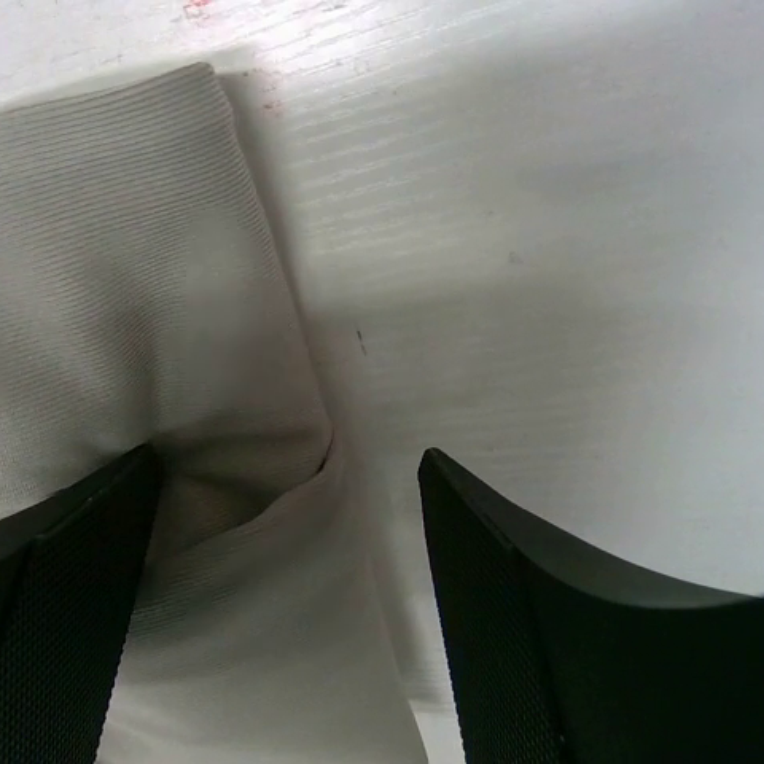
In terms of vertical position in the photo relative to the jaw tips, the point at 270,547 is further down.
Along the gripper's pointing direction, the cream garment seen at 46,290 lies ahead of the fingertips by 1.6 centimetres.
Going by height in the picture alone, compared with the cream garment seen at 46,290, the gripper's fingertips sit lower.
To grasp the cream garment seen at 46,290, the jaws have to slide left.
